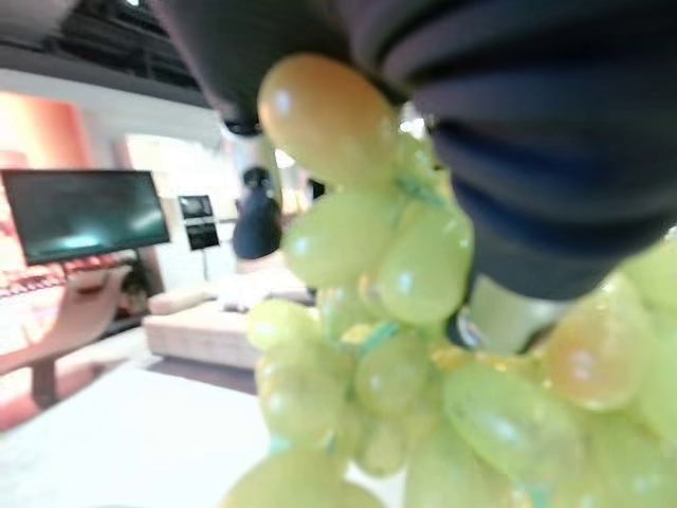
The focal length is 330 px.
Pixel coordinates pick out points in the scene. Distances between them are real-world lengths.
Distance from pixel <287, 457> to pixel <470, 271>? 0.070 m
From the camera, how far is pixel <442, 470>? 0.091 m
What's the z-distance of pixel <371, 470> from the camera? 0.092 m
